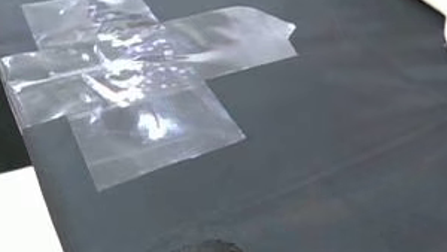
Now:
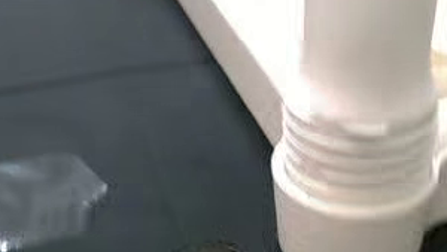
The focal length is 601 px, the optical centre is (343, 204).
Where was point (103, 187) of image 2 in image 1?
[290, 25]
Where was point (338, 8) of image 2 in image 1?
out of view
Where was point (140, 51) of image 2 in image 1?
out of view
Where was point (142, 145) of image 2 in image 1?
out of view
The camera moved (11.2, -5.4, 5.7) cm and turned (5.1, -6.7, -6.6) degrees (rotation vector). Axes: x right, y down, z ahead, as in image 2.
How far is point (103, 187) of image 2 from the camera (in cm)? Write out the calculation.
In image 1: (290, 25)
Lens distortion: small
Corrected for the turn = (290, 25) rotated by (-5.1, 6.7, 6.6) degrees = (378, 81)
Shift in x = 378 − 103 = 275 px
Pixels from centre = 378 − 343 = 35 px
Depth = (focal length × move right − pixels from centre × move ahead) / shift = (601 × 11.2 − 35 × 5.7) / 275 = (6731.2 − 199.5) / 275 = 6531.7 / 275 = 23.8 cm
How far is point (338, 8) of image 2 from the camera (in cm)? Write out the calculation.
In image 1: out of view, so can't triangulate
Estimated depth ≈ 15.3 cm
